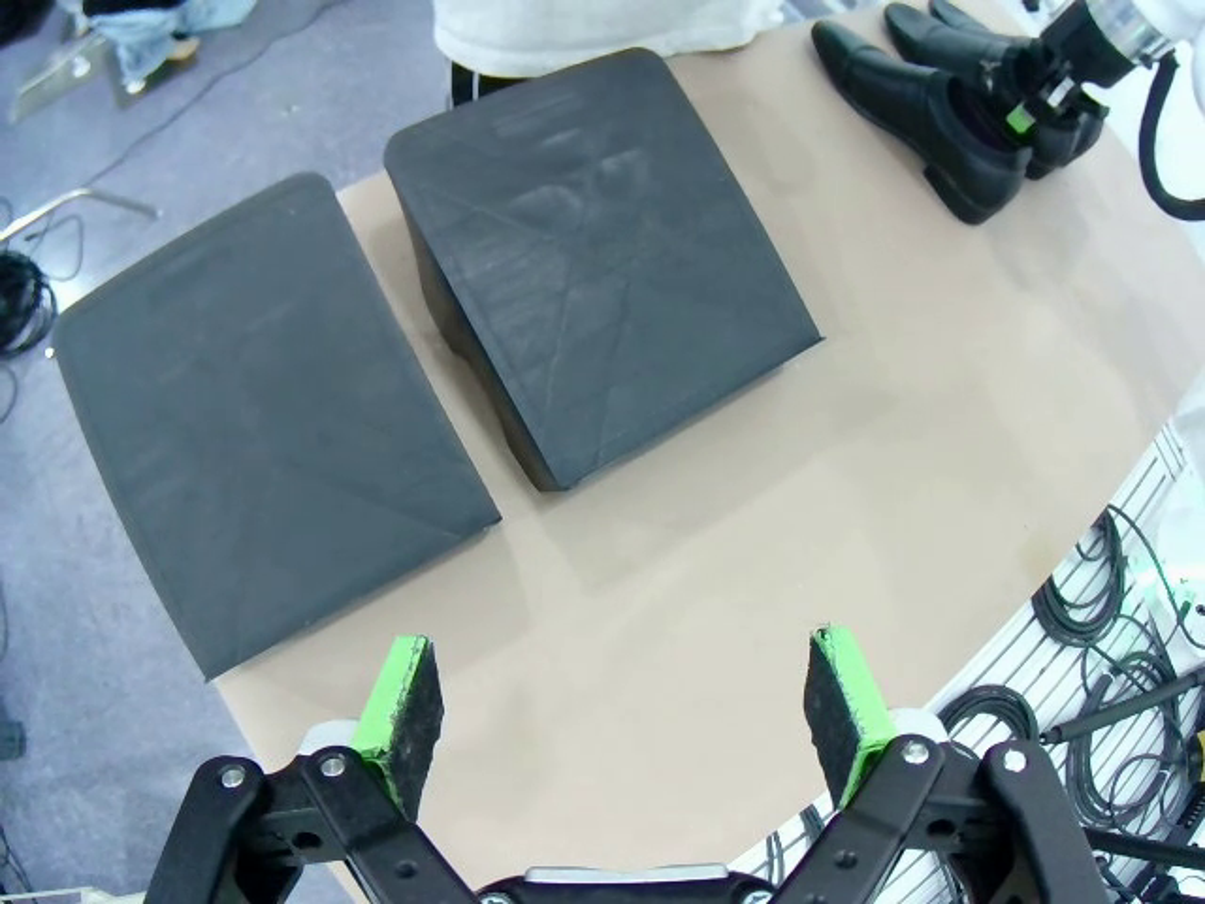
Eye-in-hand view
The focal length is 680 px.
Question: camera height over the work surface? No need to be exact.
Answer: 46 centimetres

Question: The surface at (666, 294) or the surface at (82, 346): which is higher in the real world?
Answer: the surface at (82, 346)

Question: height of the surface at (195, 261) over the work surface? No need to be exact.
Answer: 12 centimetres

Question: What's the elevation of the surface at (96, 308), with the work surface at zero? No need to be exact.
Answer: 12 centimetres

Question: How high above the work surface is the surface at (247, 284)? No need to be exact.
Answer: 11 centimetres

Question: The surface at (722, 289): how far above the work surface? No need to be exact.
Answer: 7 centimetres

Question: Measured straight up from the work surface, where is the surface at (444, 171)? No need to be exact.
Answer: 11 centimetres

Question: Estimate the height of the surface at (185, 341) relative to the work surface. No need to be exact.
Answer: 11 centimetres

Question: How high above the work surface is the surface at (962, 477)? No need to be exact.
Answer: 0 centimetres

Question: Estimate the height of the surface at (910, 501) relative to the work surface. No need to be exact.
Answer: 0 centimetres

